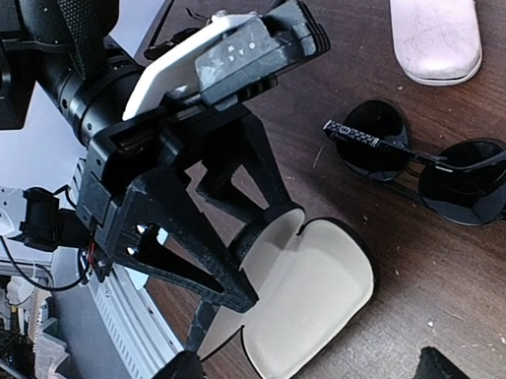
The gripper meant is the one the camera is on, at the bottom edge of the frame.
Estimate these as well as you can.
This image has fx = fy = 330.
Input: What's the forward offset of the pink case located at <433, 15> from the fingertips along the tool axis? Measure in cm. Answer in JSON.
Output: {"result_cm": 15.6}
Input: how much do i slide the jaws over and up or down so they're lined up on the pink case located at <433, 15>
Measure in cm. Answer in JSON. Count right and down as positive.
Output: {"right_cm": 8.5, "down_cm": -11.8}
